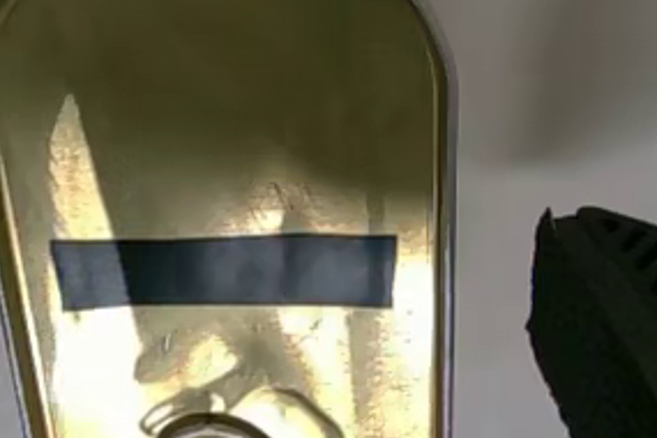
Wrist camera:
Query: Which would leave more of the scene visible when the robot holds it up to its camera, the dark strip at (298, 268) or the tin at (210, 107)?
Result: the dark strip
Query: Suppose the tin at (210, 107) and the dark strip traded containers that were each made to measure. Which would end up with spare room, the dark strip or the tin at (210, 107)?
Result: the dark strip
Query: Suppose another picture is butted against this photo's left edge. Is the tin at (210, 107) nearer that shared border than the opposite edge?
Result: yes
